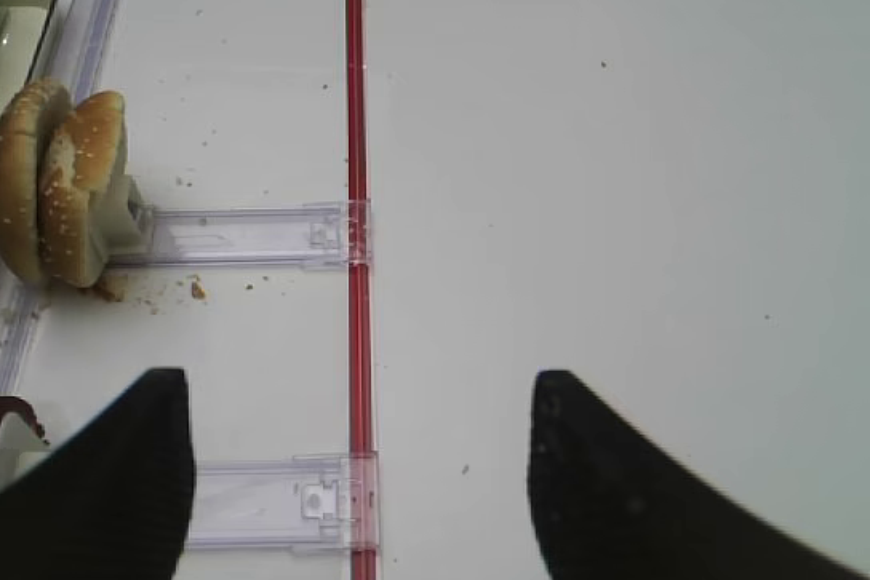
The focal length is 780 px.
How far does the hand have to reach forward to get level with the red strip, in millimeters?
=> 228
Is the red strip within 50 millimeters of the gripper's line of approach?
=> no
